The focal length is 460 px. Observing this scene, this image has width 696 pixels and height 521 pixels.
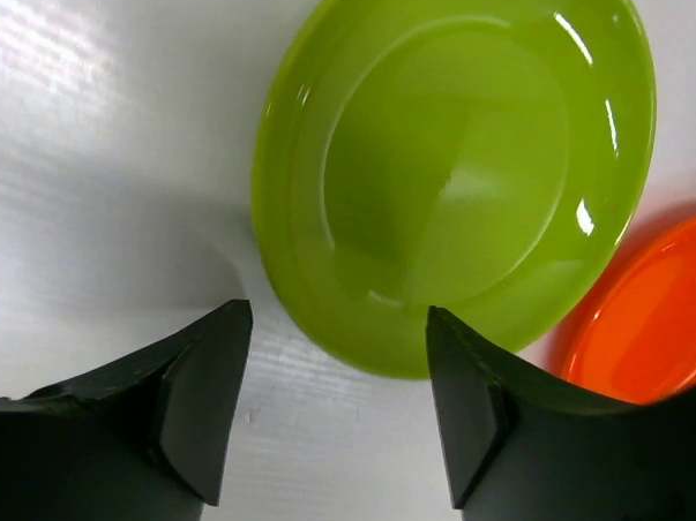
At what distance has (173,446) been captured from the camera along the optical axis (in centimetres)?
8.9

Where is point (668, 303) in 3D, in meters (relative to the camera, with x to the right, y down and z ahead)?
(0.167, 0.023, 0.232)

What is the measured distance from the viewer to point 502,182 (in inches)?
6.64

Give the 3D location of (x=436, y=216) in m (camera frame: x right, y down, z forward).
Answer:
(0.032, -0.016, 0.165)

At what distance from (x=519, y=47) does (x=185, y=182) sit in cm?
11.6

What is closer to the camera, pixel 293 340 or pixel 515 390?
pixel 515 390

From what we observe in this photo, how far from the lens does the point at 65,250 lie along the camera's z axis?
0.130m

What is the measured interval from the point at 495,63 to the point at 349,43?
54 mm

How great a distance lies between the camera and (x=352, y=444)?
0.645 ft

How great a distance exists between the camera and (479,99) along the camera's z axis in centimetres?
15.3

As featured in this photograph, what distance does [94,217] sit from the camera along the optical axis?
0.129 meters

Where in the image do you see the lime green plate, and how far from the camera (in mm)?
(458, 167), 160 mm

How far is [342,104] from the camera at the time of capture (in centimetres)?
13.7

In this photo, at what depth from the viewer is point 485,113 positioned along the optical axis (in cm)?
15.5

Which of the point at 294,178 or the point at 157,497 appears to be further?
the point at 294,178

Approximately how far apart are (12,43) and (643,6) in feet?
0.661

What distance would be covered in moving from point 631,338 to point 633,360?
1.6cm
